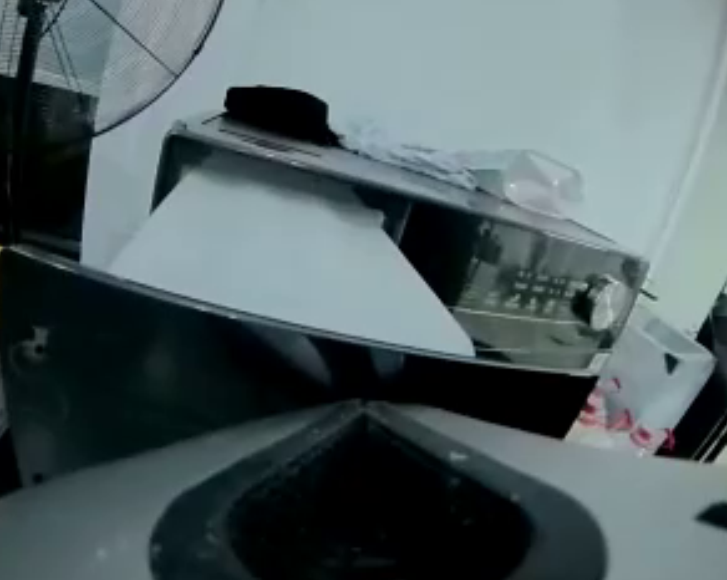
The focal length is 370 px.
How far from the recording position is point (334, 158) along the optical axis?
37.2 cm

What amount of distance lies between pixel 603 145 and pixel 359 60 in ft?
3.325

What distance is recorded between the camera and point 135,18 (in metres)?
0.591

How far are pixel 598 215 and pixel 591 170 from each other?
208 mm

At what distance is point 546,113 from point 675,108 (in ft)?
2.693

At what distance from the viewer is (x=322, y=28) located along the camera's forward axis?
83.7cm

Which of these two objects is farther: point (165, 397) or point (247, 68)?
point (247, 68)

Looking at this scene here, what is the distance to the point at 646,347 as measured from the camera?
4.148 ft

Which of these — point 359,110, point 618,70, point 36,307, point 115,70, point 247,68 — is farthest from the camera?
point 618,70

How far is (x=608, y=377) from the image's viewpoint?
4.423 feet

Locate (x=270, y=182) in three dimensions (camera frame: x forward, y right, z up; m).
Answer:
(0.313, -0.082, 0.092)

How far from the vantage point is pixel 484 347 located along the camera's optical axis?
0.399 m

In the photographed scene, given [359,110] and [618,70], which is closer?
[359,110]

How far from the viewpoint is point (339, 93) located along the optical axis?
935 mm

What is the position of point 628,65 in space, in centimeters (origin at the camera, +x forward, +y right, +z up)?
(110.4, 104.5, 82.1)

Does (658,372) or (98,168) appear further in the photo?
(658,372)

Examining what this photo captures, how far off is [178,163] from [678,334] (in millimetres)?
1968

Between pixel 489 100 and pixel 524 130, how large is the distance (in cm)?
17.5

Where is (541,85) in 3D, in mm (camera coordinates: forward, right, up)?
(1060, 605, 661)

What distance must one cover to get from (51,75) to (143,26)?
64.8 cm

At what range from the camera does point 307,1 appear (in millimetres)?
791

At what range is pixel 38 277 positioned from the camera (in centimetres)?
9.7

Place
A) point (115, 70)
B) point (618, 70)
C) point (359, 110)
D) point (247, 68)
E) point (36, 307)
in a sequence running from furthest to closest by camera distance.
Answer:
point (618, 70), point (359, 110), point (247, 68), point (115, 70), point (36, 307)
